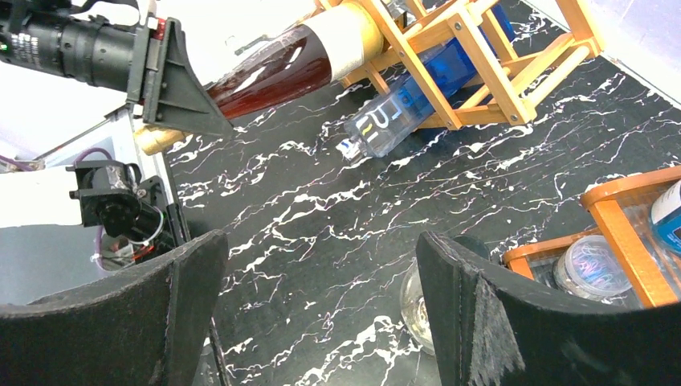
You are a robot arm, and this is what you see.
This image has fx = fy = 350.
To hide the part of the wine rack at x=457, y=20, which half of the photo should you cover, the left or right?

right

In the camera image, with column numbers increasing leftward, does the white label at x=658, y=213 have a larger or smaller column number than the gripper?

smaller

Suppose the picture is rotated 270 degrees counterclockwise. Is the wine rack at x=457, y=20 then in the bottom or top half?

bottom

